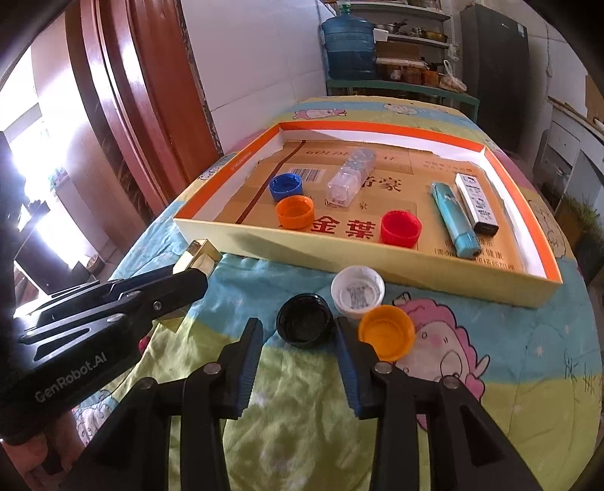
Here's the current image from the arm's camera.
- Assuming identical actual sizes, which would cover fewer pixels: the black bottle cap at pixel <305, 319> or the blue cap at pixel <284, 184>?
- the blue cap
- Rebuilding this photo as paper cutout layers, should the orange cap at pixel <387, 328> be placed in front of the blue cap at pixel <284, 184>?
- yes
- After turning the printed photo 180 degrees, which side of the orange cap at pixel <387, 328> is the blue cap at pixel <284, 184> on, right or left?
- right
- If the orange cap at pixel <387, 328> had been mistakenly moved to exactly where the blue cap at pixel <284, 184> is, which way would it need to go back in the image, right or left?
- right
